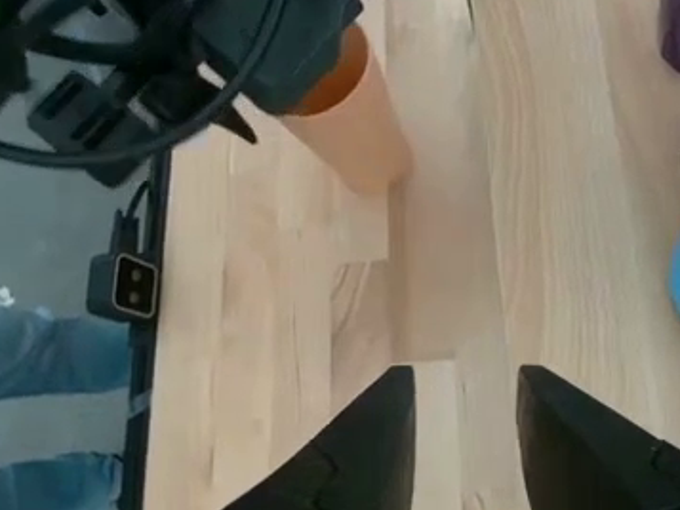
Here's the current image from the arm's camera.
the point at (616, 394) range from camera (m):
0.35
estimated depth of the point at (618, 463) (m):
0.07
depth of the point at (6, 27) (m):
0.20
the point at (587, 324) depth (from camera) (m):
0.37
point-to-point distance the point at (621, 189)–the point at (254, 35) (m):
0.26
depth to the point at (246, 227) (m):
0.52
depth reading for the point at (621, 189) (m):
0.38
